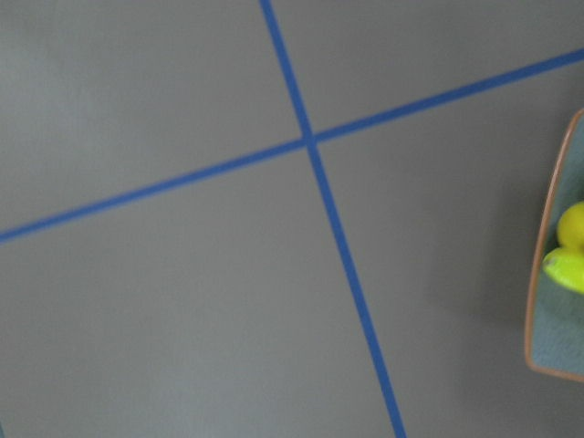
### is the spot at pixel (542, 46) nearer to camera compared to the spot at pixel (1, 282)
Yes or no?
yes

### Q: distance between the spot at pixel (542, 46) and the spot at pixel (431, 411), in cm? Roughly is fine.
roughly 34 cm

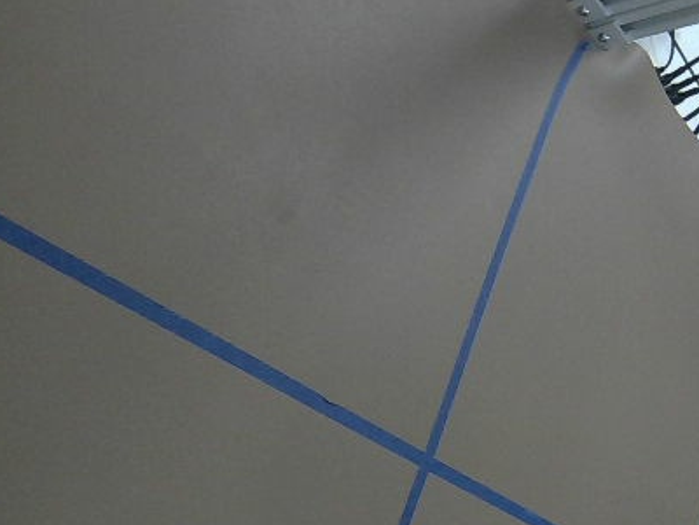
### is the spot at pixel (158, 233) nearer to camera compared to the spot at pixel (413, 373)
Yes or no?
yes

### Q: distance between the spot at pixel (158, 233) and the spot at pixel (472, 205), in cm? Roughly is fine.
roughly 24 cm

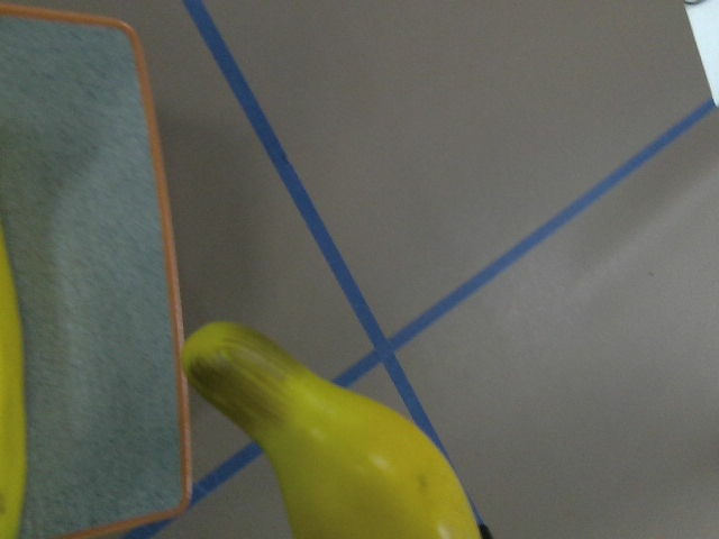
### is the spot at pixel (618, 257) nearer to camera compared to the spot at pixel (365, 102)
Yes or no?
no

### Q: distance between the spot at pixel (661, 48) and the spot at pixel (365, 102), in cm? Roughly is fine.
roughly 26 cm

